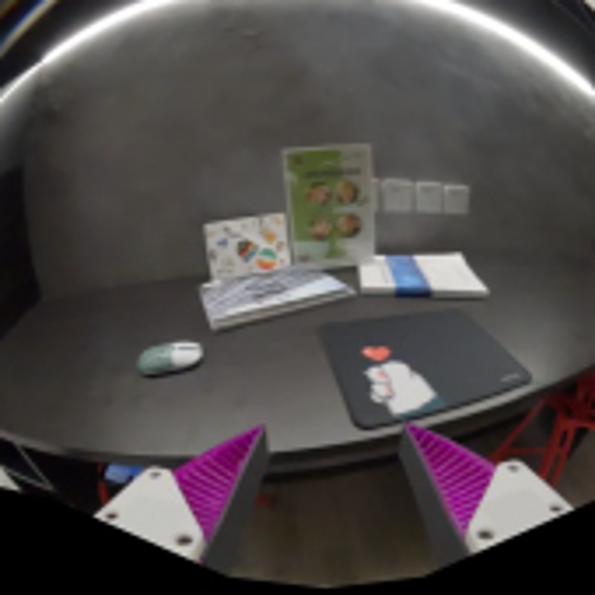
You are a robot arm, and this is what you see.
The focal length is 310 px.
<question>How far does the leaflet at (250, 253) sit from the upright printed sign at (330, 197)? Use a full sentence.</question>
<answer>The upright printed sign at (330, 197) and the leaflet at (250, 253) are 25 cm apart.</answer>
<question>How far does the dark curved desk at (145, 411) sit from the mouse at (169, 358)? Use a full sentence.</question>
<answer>The mouse at (169, 358) and the dark curved desk at (145, 411) are 10 cm apart.</answer>
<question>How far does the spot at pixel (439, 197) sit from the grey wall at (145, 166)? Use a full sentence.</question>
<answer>The grey wall at (145, 166) and the spot at pixel (439, 197) are 84 cm apart.</answer>
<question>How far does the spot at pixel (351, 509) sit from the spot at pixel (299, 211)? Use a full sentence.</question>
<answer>The spot at pixel (299, 211) and the spot at pixel (351, 509) are 116 cm apart.</answer>
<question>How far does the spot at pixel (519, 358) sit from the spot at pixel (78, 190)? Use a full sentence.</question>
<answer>The spot at pixel (78, 190) and the spot at pixel (519, 358) are 115 cm apart.</answer>
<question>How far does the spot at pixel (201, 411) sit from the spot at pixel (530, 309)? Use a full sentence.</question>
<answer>The spot at pixel (530, 309) and the spot at pixel (201, 411) are 69 cm apart.</answer>
